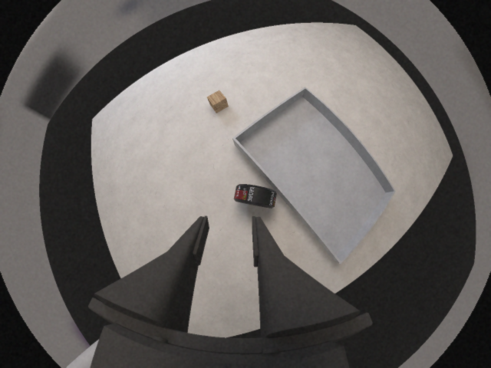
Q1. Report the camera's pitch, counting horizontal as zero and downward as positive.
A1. approx. 80°

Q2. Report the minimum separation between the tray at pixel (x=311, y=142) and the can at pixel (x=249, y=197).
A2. approx. 0.9 cm

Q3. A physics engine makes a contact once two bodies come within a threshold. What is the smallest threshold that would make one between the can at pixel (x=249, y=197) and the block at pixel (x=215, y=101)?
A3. approx. 21.8 cm

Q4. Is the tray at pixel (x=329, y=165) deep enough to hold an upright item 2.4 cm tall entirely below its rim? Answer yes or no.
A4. yes

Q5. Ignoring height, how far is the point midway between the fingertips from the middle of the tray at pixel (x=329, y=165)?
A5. approx. 21.1 cm

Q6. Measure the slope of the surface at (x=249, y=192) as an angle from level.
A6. approx. 15°

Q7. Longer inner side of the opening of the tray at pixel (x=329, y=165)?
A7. approx. 37.3 cm

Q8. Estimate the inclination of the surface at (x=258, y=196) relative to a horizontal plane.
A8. approx. 10°

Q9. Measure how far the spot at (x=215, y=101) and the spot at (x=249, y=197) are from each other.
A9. approx. 26.7 cm

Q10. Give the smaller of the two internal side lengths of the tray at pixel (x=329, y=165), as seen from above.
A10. approx. 24.3 cm

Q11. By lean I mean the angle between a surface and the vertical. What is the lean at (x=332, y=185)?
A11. approx. 90°

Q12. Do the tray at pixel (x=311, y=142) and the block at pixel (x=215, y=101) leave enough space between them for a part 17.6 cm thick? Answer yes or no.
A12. no

